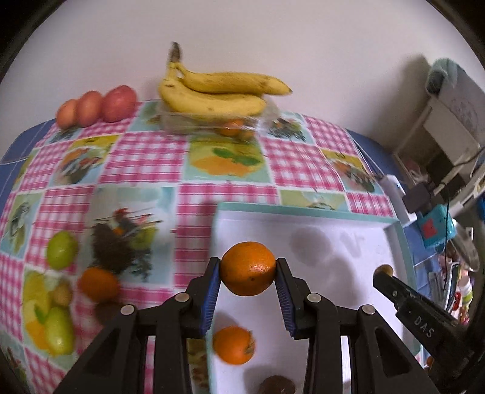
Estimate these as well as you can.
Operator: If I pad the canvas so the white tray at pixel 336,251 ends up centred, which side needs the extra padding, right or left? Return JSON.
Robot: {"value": "right"}
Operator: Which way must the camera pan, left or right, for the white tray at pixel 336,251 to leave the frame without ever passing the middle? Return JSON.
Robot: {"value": "left"}
